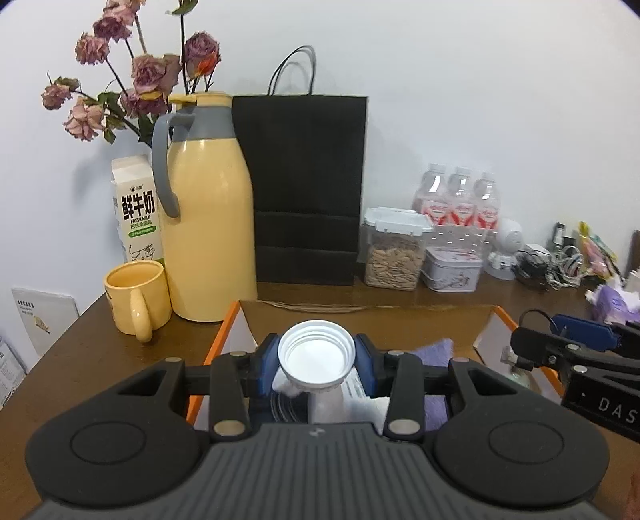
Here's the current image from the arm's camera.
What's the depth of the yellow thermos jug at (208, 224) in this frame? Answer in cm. 35.4
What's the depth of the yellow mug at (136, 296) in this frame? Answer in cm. 32.3
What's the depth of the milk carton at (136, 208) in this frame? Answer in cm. 42.0
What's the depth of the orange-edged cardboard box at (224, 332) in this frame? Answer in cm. 27.0
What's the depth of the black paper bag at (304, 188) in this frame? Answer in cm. 47.5
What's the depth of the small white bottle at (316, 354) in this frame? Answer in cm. 14.2
